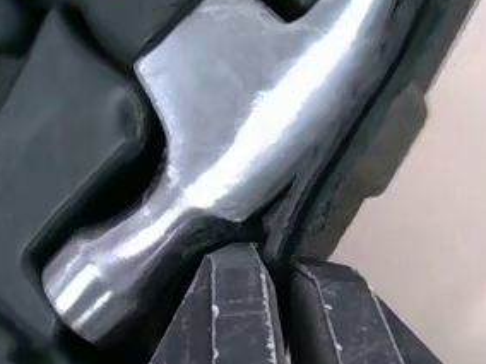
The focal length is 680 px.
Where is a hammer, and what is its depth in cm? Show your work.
Position in the image: (252, 103)
Edge pixels: (177, 23), (311, 152)
Size in the image = √((311 − 177)² + (152 − 23)²) = 186 px
Physical size ≈ 3.1 cm
Distance from the camera = focal length × physical size ÷ size in the image = 680 × 3.1 ÷ 186 = 11.3 cm
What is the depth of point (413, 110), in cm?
10.9
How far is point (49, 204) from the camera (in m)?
0.132
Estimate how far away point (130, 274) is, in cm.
11.2
